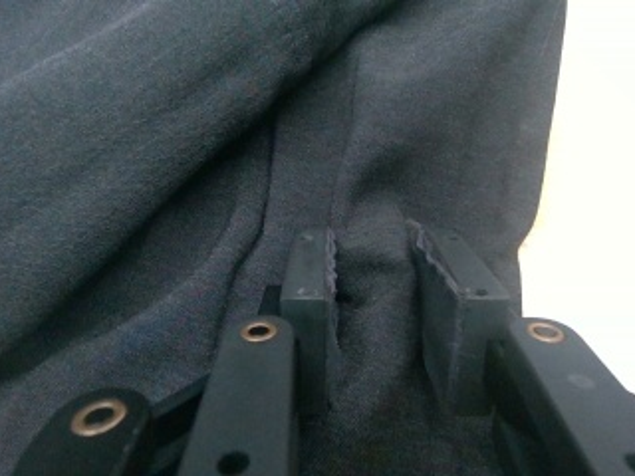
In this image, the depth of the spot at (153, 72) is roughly 4.1 in.
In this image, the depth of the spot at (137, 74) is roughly 4.0 in.
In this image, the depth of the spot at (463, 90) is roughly 4.7 in.
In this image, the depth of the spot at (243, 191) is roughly 4.8 in.
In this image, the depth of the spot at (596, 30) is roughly 5.7 in.
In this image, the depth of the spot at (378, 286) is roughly 3.9 in.
